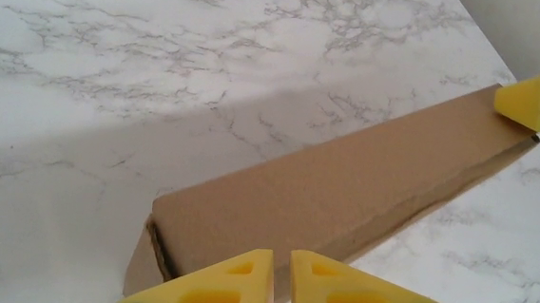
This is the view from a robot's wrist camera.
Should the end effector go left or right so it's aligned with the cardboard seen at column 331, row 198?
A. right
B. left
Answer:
A
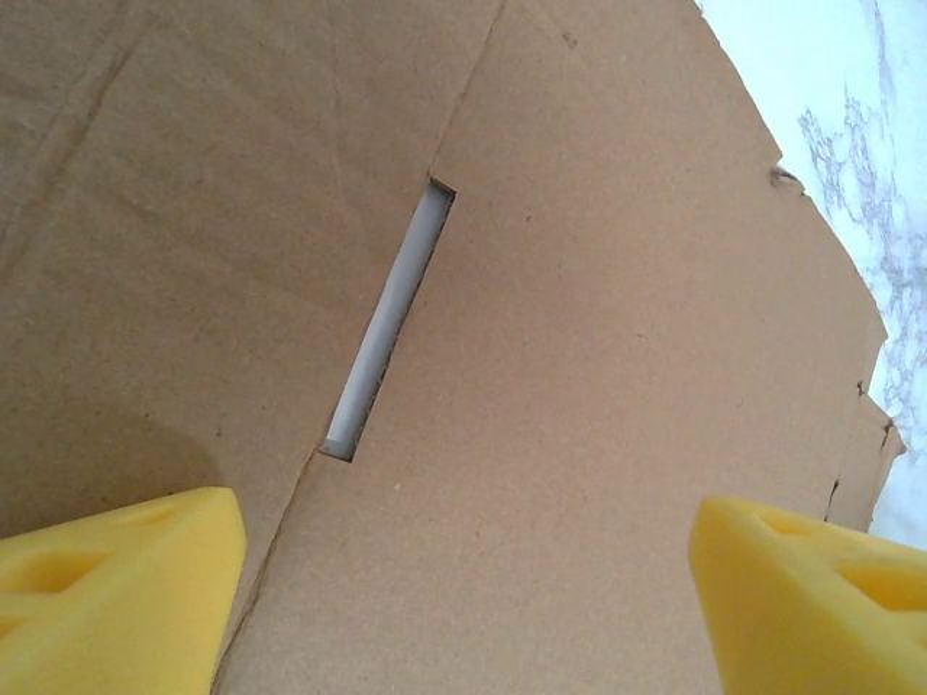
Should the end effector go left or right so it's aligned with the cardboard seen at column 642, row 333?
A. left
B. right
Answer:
B
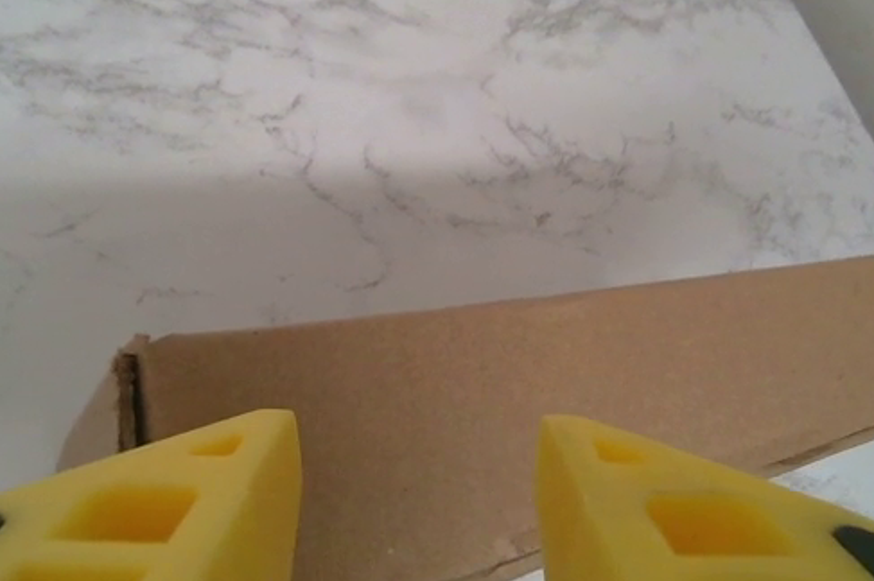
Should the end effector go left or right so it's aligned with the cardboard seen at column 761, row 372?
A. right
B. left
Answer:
A
